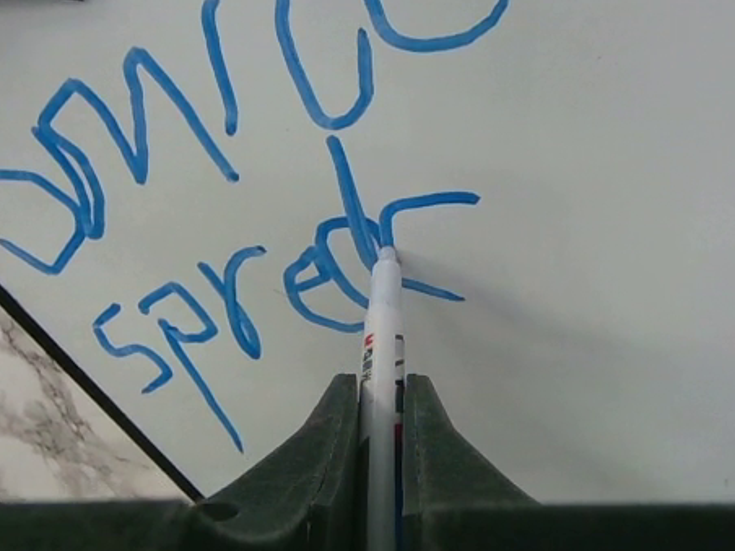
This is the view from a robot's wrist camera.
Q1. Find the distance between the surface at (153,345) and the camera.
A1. 218 millimeters.

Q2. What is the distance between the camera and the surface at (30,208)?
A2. 197 millimeters.

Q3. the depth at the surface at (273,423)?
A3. 228 millimeters.

